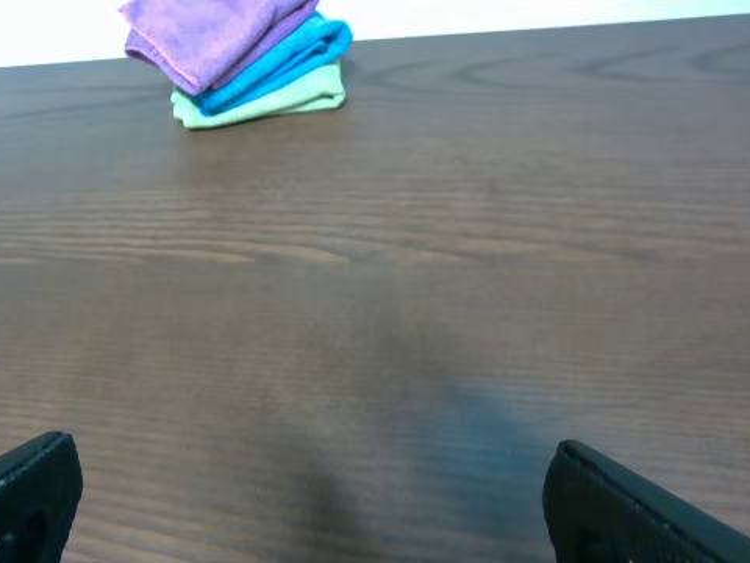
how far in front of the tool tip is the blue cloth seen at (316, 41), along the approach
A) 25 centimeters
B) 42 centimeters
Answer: B) 42 centimeters
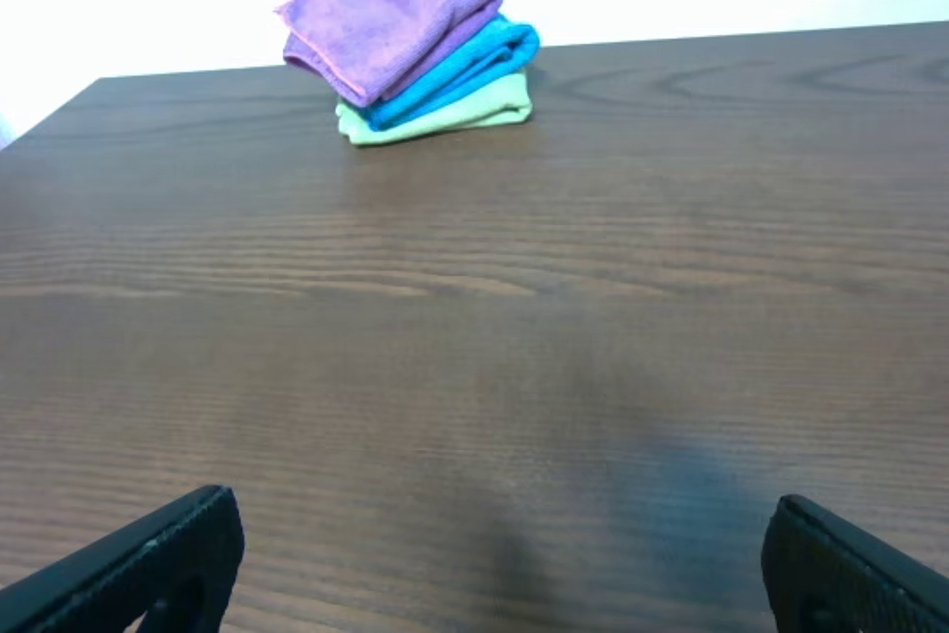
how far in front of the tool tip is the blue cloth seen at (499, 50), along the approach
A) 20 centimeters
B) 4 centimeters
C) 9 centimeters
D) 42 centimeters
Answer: D) 42 centimeters
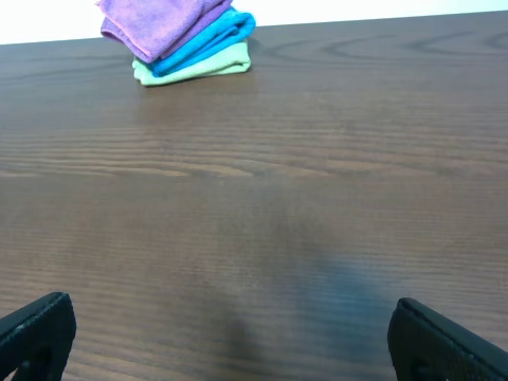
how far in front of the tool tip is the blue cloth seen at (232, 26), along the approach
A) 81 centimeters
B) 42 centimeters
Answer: B) 42 centimeters
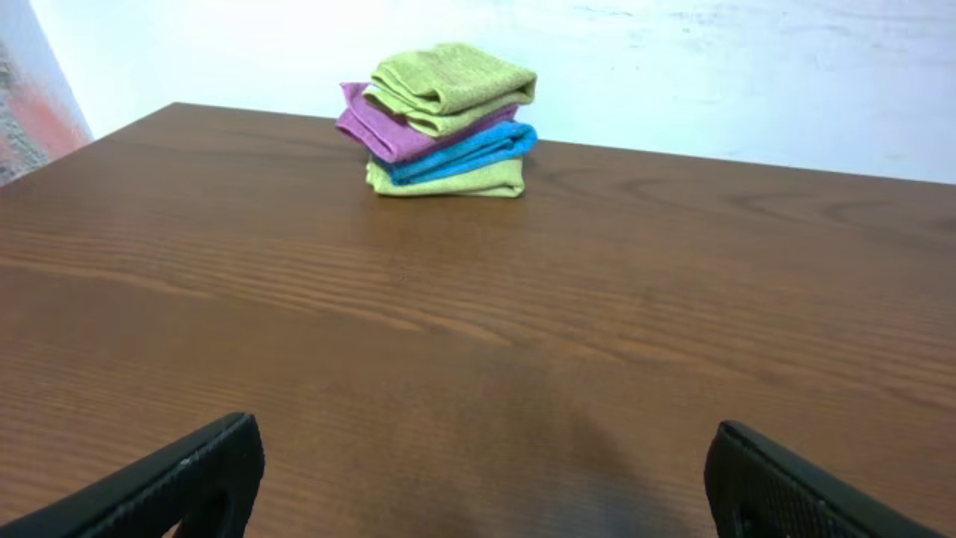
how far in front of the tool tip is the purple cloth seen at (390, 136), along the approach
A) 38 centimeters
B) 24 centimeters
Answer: A) 38 centimeters
